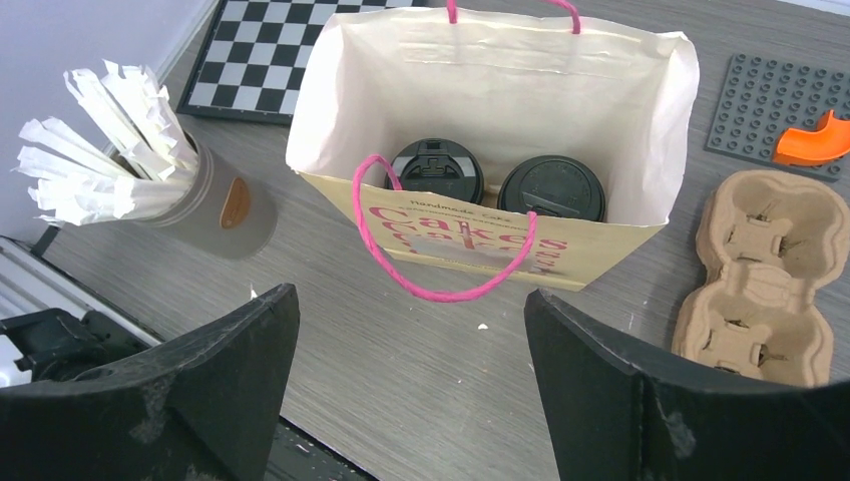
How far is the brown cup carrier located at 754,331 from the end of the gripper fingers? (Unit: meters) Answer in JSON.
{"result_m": 0.404}

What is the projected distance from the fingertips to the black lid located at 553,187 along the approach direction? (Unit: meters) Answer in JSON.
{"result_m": 0.193}

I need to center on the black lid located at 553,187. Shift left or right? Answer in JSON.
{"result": "right"}

